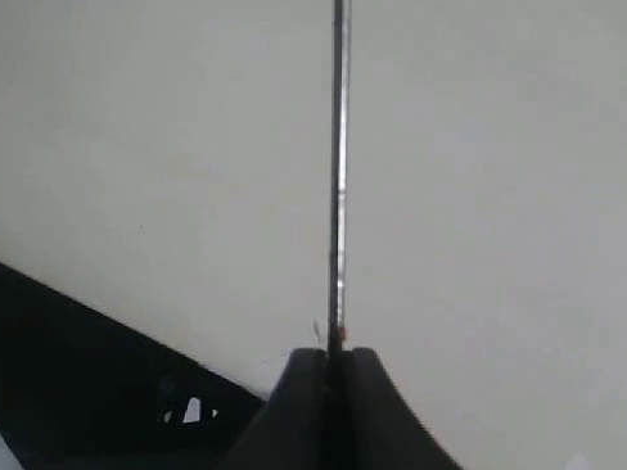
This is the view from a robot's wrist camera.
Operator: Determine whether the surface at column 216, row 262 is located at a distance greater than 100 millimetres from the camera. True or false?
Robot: True
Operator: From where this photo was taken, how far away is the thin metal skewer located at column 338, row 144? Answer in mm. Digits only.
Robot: 236
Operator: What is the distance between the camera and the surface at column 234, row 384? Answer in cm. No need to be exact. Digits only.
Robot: 28
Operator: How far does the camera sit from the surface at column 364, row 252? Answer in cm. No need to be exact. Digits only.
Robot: 25
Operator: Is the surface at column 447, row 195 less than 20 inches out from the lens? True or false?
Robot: True
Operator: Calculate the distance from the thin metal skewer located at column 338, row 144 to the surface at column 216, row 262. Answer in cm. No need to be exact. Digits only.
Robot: 7
